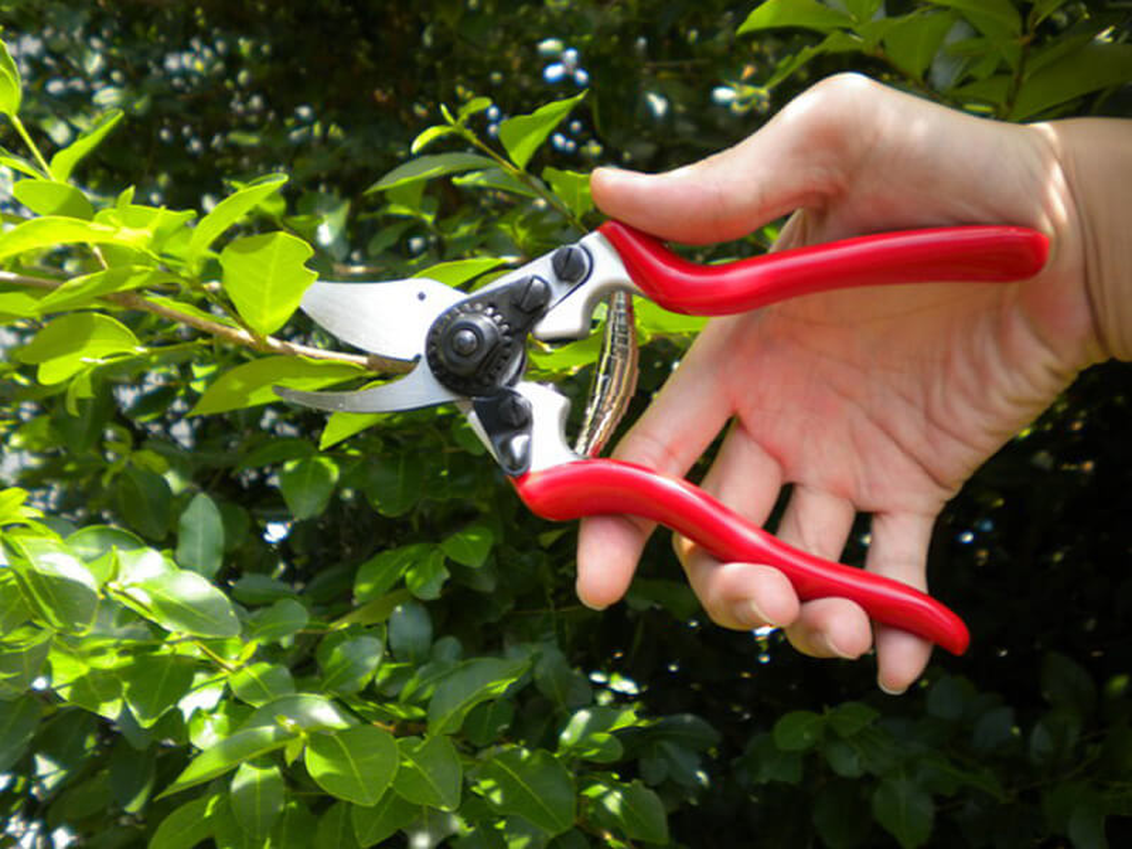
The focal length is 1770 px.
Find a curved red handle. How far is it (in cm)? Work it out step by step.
Position in the image: (732, 541)
Opposite edges: (532, 473), (969, 638)
Span in the image = sqrt((969 - 532)**2 + (638 - 473)**2) = 467 px
Real span ~ 12.9 cm
Distance from the camera = focal length * real span / span in the image = 1770 * 12.9 / 467 = 48.9 cm
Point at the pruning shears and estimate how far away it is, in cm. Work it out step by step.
Position in the image: (566, 306)
Opposite edges: (278, 391), (1036, 272)
Span in the image = sqrt((1036 - 278)**2 + (391 - 272)**2) = 767 px
Real span ~ 21.3 cm
Distance from the camera = focal length * real span / span in the image = 1770 * 21.3 / 767 = 49.2 cm
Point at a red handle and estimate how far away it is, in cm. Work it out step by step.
Position in the image: (824, 268)
Opposite edges: (633, 276), (1044, 251)
Span in the image = sqrt((1044 - 633)**2 + (276 - 251)**2) = 412 px
Real span ~ 11.3 cm
Distance from the camera = focal length * real span / span in the image = 1770 * 11.3 / 412 = 48.5 cm
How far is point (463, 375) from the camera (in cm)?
49.2
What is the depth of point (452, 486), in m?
0.565
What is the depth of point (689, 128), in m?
0.706
